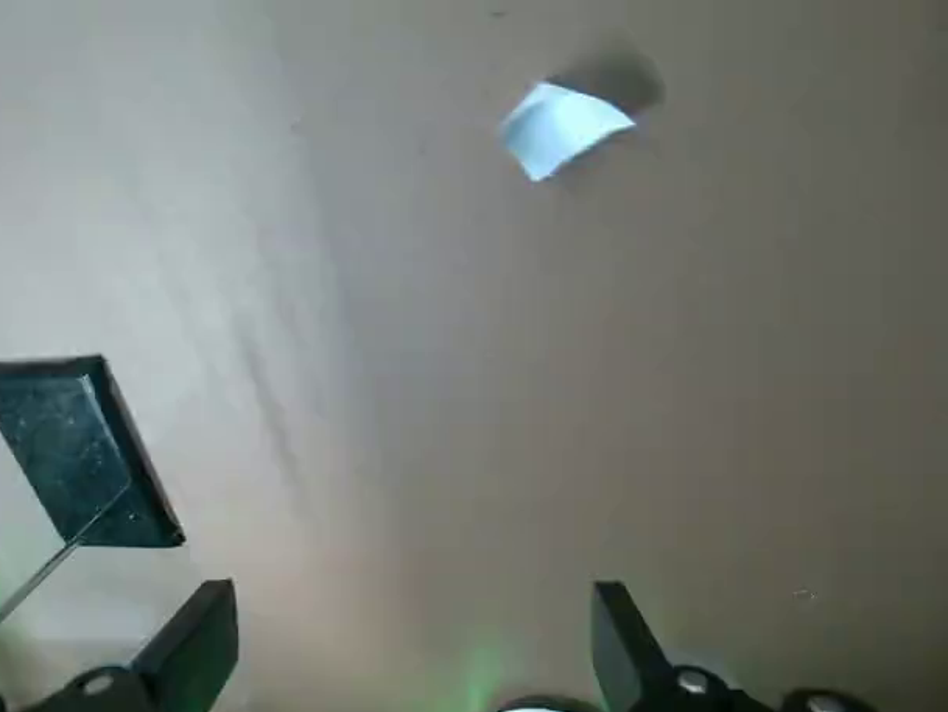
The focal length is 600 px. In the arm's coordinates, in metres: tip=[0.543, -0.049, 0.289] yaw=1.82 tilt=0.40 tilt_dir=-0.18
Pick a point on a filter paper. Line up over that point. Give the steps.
Filter paper: pixel (562, 128)
Spot straight below the gripper: (514, 262)
Offset right in the image ≈ 0.026 m
Offset up in the image ≈ 0.085 m
Image right, in the arm's axes = (cos(yaw), sin(yaw)) = (cos(1.82), sin(1.82)) = (-0.247, 0.969)
Image up, in the arm's axes = (-sin(yaw), cos(yaw)) = (-0.969, -0.247)
Move = offset right × image right + offset up × image up = 0.026 × (-0.247, 0.969) + 0.085 × (-0.969, -0.247) = (-0.089, 0.004) m
New position = tip + move = (0.543, -0.049) + (-0.089, 0.004) = (0.454, -0.045) m
Length of the move = √((-0.089)² + 0.004²) = 0.089 m
Lined up before the move (within 0.02 m)? 0.089 ≥ 0.02, so no
